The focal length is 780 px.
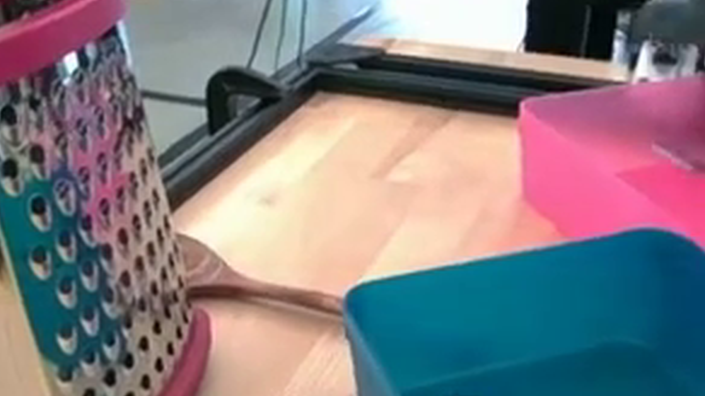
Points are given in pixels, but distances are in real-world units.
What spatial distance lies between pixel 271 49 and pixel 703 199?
307.9 cm

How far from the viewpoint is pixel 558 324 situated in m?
0.416

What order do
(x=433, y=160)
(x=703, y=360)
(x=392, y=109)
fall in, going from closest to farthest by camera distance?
1. (x=703, y=360)
2. (x=433, y=160)
3. (x=392, y=109)

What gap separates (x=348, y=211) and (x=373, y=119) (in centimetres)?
16.4

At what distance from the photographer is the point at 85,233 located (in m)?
0.301

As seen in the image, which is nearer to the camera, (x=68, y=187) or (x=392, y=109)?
(x=68, y=187)

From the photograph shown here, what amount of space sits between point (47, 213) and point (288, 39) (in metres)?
3.445

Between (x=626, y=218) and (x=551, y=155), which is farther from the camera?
(x=551, y=155)

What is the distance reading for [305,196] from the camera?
0.590m

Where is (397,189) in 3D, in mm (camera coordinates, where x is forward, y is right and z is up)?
(598, 33, 5)

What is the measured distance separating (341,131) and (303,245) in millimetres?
187

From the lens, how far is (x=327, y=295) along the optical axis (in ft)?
1.509

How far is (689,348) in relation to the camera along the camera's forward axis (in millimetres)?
399

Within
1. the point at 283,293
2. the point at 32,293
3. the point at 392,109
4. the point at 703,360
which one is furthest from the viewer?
the point at 392,109

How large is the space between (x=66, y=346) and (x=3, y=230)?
5.6cm

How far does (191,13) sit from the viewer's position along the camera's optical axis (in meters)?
4.009

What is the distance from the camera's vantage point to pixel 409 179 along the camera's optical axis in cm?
61.3

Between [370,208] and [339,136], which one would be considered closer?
[370,208]

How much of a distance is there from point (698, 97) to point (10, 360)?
0.501 m

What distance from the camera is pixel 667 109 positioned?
0.588 meters

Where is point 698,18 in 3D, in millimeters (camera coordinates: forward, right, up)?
(410, 171, 88)

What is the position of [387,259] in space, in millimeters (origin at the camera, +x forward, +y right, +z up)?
(512, 22, -41)

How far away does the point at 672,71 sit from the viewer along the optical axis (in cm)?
72.3
